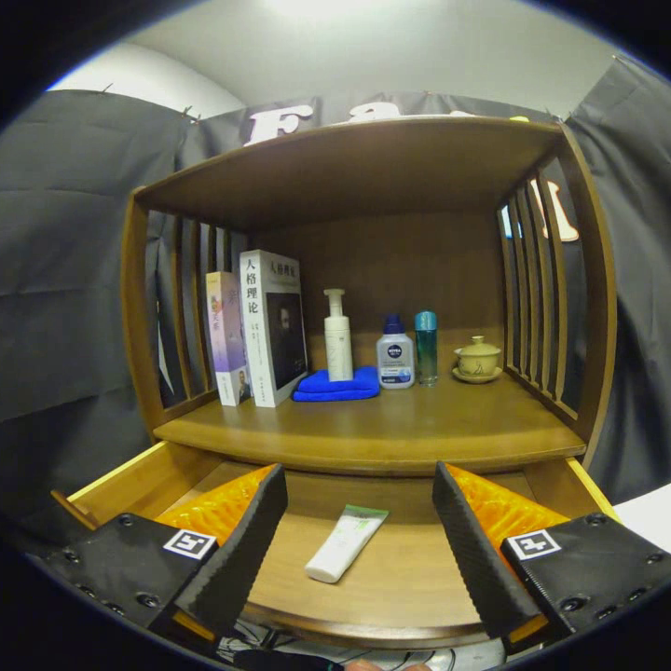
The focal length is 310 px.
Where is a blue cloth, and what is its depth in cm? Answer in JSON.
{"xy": [317, 388], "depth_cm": 47.5}
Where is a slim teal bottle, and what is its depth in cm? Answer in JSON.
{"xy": [424, 320], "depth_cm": 50.2}
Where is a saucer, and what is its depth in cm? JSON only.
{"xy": [466, 378], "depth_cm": 51.2}
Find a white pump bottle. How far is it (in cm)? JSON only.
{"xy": [337, 338], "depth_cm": 52.2}
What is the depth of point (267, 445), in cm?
32.0
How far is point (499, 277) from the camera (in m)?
0.564
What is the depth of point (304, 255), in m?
0.615
